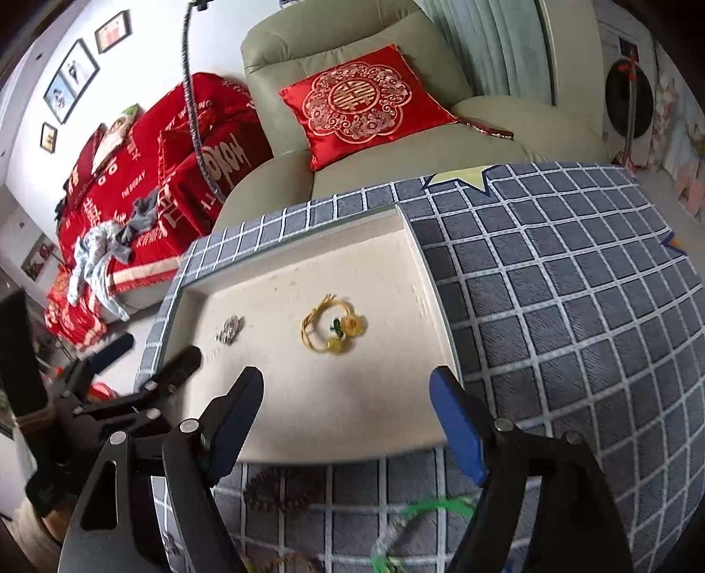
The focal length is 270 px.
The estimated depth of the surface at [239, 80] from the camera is 102.1cm.
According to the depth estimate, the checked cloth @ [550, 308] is 17.1cm from the camera.
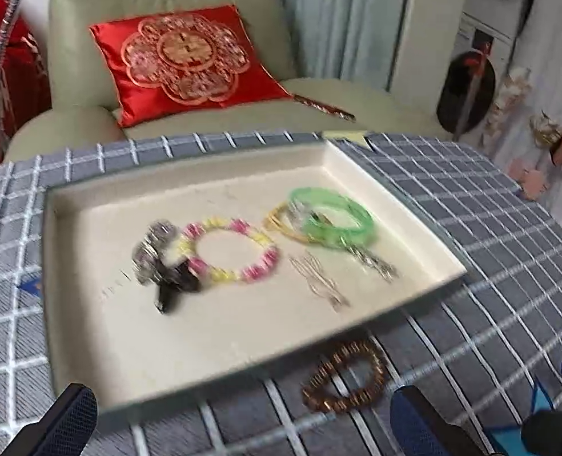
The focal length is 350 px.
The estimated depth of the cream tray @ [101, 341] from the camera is 18.4cm.
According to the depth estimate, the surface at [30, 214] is 27.4cm from the camera.
